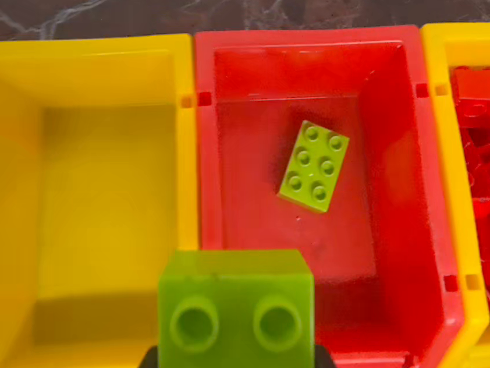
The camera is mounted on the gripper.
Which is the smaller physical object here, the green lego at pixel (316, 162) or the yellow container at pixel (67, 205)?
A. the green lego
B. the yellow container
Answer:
A
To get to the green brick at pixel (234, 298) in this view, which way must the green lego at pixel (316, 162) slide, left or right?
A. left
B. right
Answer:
A
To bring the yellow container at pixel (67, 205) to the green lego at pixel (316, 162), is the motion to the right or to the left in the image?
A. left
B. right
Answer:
B
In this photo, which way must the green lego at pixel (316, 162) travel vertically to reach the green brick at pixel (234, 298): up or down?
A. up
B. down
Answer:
B
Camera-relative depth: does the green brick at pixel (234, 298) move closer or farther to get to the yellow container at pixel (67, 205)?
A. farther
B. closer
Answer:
A
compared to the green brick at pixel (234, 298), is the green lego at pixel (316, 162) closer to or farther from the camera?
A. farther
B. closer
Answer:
A
